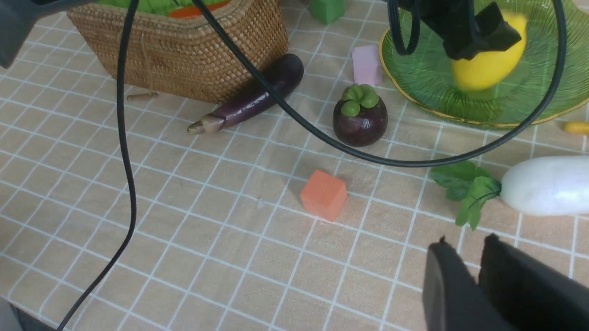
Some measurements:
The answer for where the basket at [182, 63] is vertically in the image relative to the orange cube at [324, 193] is up.
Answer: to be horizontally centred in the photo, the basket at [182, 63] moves right.
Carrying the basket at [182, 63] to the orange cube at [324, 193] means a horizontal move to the right in the frame.
